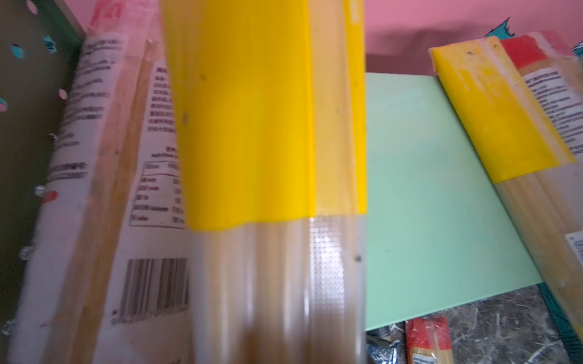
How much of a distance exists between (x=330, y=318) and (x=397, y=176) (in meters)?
0.137

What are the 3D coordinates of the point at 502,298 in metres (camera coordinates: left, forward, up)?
(-0.464, 0.480, -0.240)

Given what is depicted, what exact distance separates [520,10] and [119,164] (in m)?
0.540

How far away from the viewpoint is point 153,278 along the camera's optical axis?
84 mm

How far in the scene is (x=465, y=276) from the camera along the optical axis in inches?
6.36

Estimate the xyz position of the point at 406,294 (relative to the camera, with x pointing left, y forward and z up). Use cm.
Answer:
(-7.8, 14.7, -7.2)

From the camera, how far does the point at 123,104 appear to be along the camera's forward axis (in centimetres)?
10.5

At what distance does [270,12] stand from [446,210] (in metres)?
0.188

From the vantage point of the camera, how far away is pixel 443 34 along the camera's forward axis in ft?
1.112

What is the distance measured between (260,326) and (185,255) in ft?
0.163

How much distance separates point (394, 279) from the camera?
14.9 centimetres

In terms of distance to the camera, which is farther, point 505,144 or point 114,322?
point 505,144

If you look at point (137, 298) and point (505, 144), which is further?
point (505, 144)

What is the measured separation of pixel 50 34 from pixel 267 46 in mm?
153

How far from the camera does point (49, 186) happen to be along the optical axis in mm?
88

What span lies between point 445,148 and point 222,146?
0.689ft

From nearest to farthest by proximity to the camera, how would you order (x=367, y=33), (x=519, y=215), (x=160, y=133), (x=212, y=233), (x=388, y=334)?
(x=212, y=233)
(x=160, y=133)
(x=519, y=215)
(x=367, y=33)
(x=388, y=334)

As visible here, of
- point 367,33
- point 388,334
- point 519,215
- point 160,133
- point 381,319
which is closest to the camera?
point 160,133

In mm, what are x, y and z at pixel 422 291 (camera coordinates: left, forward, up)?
(-91, 151, -71)

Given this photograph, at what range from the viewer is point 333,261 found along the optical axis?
7.0cm

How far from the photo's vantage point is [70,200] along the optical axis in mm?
86

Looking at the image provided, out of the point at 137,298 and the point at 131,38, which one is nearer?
the point at 137,298

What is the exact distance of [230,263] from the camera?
0.219 ft
